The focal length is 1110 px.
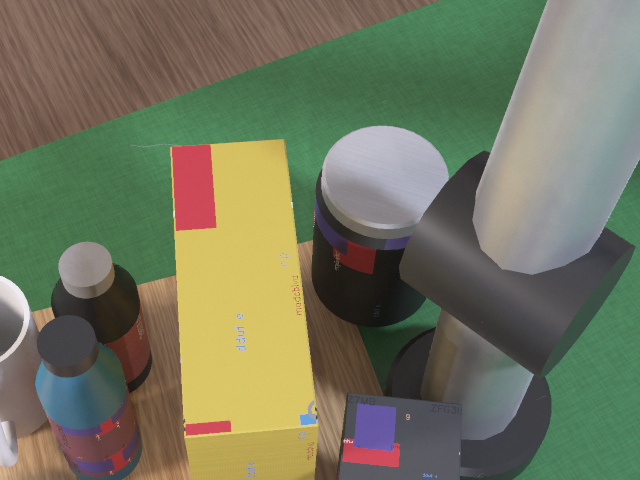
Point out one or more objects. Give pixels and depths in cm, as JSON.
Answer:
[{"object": "jar", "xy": [371, 222], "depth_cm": 65.0}, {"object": "bottle", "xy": [105, 306], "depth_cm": 63.8}]

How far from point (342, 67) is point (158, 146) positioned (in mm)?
161

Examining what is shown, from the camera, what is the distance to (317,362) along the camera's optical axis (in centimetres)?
73.8

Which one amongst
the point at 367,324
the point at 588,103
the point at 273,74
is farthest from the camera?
the point at 273,74

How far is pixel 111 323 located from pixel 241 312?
5.62 inches

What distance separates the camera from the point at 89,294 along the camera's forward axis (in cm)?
62.6

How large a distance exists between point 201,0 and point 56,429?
148.4 cm

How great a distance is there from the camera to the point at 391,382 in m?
0.694

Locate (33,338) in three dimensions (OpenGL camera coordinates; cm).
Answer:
(-16.7, -5.8, -64.7)

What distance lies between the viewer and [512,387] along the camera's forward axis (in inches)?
24.28

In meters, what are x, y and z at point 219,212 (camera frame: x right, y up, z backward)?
(-0.051, 0.014, -0.561)

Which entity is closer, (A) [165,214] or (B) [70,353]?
(B) [70,353]

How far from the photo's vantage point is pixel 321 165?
826mm

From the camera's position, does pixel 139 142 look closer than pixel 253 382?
No

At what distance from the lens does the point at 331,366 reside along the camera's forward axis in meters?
0.737

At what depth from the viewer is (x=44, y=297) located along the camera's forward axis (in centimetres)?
75.9

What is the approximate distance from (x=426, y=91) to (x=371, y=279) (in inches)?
9.05

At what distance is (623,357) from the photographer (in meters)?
0.749
